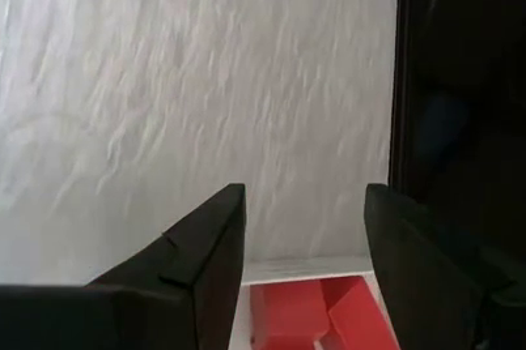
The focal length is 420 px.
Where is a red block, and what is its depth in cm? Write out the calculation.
Location: (285, 303)
Opposite edges: (253, 316), (326, 310)
Size in the image = √((326 − 253)² + (316 − 310)²) = 73 px
True size ≈ 3.5 cm
Distance from the camera = focal length × true size / size in the image = 420 × 3.5 / 73 = 20.1 cm
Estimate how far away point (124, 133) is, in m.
0.212
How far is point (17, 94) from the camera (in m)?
0.192
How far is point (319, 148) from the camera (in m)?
0.264
